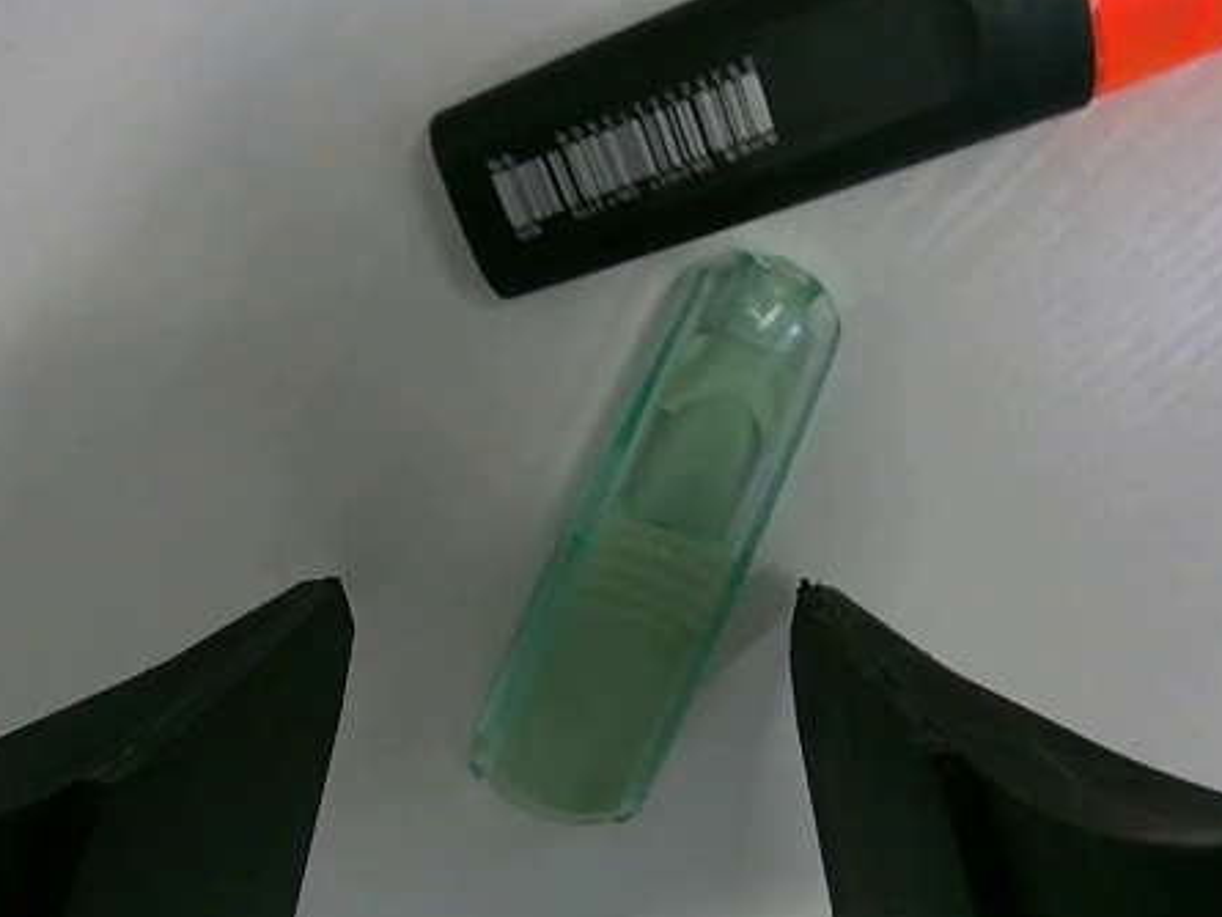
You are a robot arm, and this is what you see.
Carrying the mint green highlighter at column 654, row 544 to the orange-tipped black highlighter at column 902, row 50 means a horizontal move to the right in the frame.
The answer for where the orange-tipped black highlighter at column 902, row 50 is vertically in the image relative to the mint green highlighter at column 654, row 544 is up.
